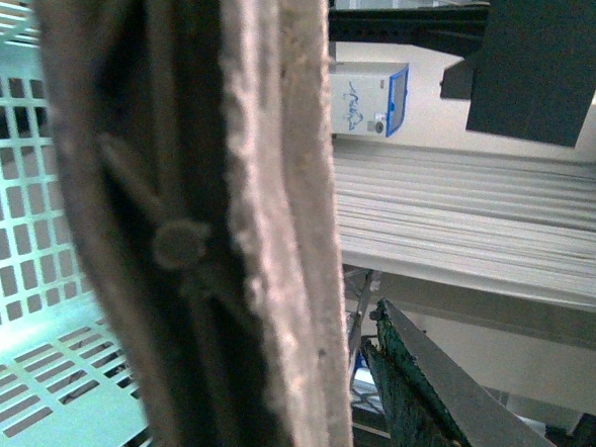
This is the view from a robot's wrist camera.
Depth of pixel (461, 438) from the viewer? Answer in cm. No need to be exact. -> 6 cm
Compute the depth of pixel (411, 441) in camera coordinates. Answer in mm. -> 76 mm
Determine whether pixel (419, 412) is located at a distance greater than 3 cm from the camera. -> yes
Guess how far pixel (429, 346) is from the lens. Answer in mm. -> 81 mm
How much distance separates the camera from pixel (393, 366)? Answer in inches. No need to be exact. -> 3 in
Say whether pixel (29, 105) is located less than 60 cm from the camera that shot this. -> yes
